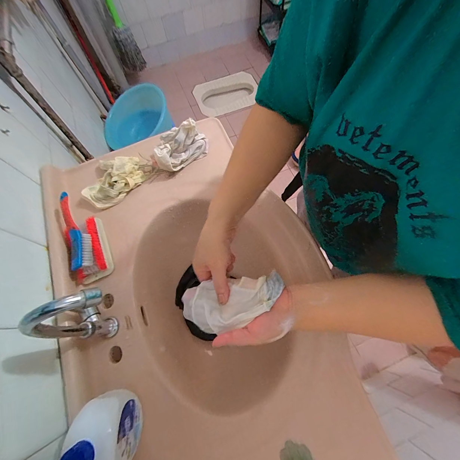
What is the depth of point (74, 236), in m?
0.42
